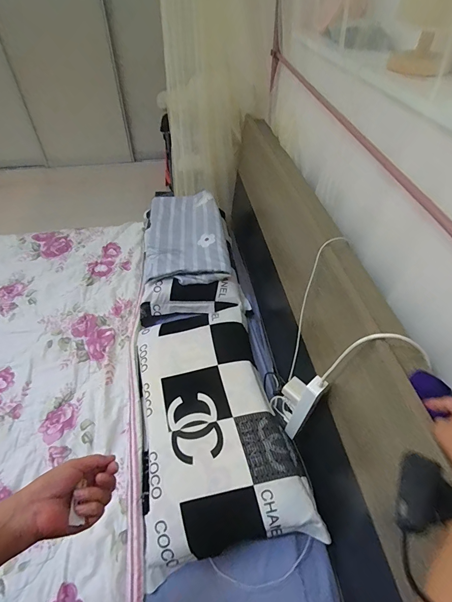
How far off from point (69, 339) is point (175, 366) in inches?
16.07

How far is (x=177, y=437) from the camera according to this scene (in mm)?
794

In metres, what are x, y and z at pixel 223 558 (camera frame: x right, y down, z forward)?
(-0.004, 0.543, 0.700)

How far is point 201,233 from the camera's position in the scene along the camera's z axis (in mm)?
1236

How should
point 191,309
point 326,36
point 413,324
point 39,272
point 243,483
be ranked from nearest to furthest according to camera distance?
point 413,324
point 243,483
point 326,36
point 191,309
point 39,272

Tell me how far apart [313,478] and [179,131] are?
1.338m

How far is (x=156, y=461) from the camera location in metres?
0.768

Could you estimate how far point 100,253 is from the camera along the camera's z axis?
1.360 metres

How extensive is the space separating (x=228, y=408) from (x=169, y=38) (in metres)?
1.241

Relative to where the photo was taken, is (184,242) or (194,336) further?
(184,242)

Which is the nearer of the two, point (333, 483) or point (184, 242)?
point (333, 483)

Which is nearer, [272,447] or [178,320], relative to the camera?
[272,447]

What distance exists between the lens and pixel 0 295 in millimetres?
1200

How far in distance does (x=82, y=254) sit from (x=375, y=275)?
44.23 inches

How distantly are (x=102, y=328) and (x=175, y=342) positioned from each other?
0.947 feet

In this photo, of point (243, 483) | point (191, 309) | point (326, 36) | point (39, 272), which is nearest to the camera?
point (243, 483)

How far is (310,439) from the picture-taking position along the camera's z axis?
0.821m

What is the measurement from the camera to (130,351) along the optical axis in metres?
1.018

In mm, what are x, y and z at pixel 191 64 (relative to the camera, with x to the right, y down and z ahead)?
(-141, -969, 1337)

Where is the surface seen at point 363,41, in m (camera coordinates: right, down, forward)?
(0.290, -0.546, 0.689)

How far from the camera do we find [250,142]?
4.414 ft

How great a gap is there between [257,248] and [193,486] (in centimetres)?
87.4

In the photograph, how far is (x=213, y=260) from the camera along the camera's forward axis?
3.651 feet
